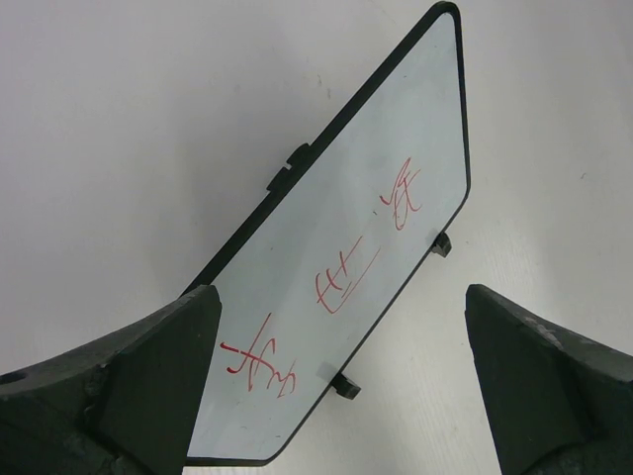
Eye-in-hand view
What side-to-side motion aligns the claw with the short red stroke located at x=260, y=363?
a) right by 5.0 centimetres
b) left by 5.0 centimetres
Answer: b)
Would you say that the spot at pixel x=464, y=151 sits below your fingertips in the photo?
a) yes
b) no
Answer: b)
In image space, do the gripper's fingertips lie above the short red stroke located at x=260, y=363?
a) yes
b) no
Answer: a)
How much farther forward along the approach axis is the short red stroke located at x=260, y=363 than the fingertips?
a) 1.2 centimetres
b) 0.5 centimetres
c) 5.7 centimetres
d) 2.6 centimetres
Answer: d)
